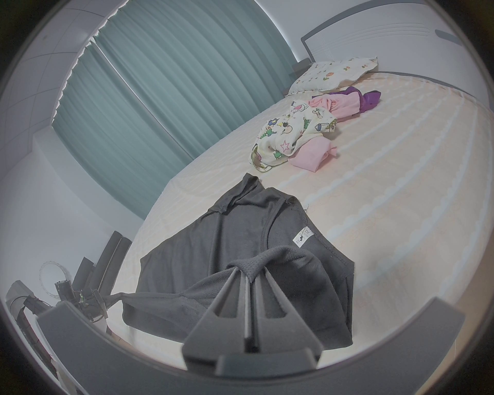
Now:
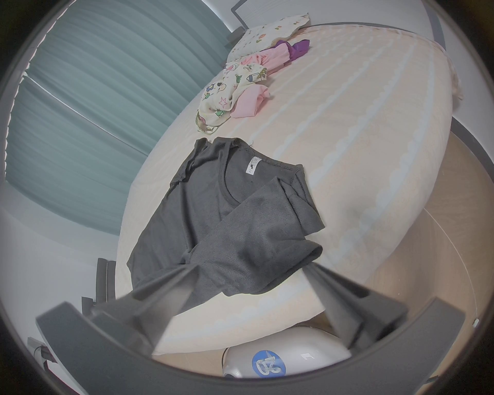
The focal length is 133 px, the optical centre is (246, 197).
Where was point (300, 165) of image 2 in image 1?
[352, 262]
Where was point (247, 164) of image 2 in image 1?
[296, 232]
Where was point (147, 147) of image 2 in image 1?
[194, 151]
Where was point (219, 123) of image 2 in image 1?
[274, 164]
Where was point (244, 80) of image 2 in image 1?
[312, 128]
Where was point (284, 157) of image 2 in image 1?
[338, 242]
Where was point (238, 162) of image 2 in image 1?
[286, 223]
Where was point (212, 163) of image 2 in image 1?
[258, 209]
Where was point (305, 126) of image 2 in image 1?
[369, 211]
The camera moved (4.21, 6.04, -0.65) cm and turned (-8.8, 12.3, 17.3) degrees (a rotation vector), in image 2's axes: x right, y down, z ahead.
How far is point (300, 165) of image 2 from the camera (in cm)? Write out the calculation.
In image 1: (352, 262)
Lens distortion: too large to triangulate
Estimated depth ≈ 16.7 cm
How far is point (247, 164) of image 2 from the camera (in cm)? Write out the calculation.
In image 1: (296, 232)
Lens distortion: small
With the camera's turn undone = (296, 232) rotated by (8.8, -12.3, -17.3) degrees = (270, 199)
Disparity in y = 199 - 164 = 35 px
Pixels from centre = 199 - 197 = 2 px
Depth = (focal length * move down - pixels from centre * move ahead) / disparity = (133 * 6.04 - 2 * (-0.65)) / 35 = (803.32 - (-1.3)) / 35 = 804.62 / 35 = 23.0 cm
